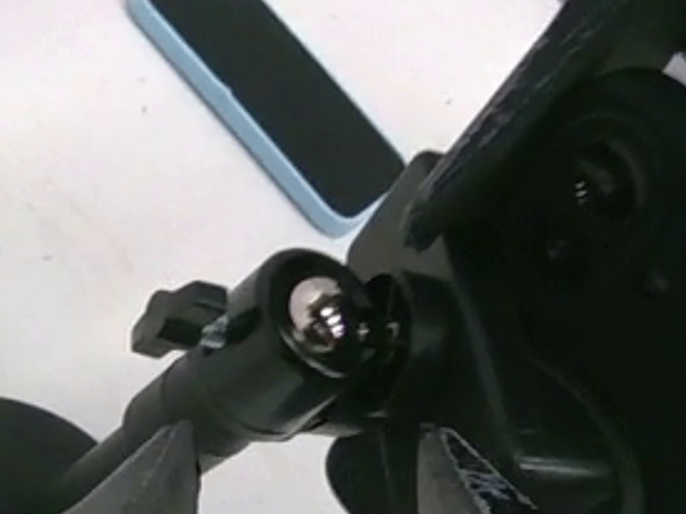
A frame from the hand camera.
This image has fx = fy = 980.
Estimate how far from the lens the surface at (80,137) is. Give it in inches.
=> About 15.5 inches.
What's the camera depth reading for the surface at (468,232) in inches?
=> About 7.0 inches.
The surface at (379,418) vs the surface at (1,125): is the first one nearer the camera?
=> Yes.
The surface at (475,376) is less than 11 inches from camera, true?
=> Yes.
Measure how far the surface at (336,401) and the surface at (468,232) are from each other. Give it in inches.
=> About 1.5 inches.
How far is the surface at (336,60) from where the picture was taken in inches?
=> About 20.8 inches.
